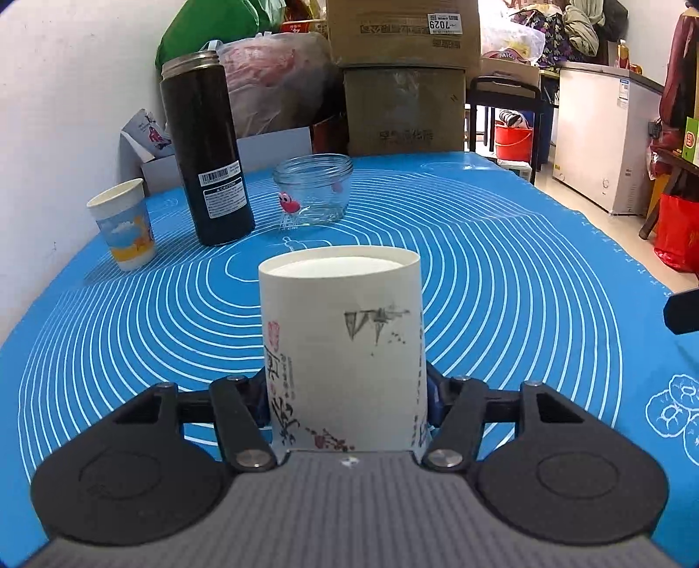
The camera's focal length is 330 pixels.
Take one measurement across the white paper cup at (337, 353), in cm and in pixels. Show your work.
Physical span ≈ 4.8 cm
Edges: (265, 358), (423, 349)
Span in pixels = √((423 - 265)² + (358 - 349)²) = 158 px
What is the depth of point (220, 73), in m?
0.242
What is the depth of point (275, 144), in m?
0.535
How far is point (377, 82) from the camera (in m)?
0.537
